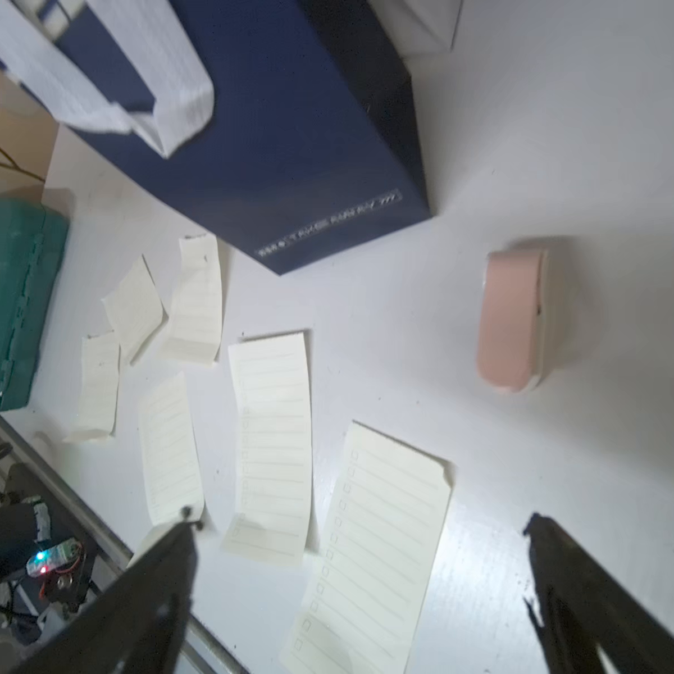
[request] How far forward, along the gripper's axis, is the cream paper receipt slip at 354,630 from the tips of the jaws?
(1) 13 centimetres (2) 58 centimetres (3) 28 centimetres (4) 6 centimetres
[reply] (4)
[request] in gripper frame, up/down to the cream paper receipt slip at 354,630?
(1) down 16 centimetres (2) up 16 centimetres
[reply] (1)
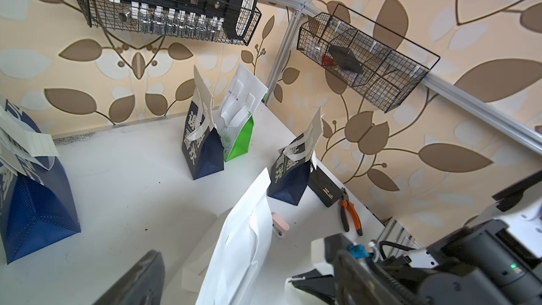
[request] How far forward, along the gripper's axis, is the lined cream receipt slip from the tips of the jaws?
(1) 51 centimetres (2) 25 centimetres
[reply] (2)
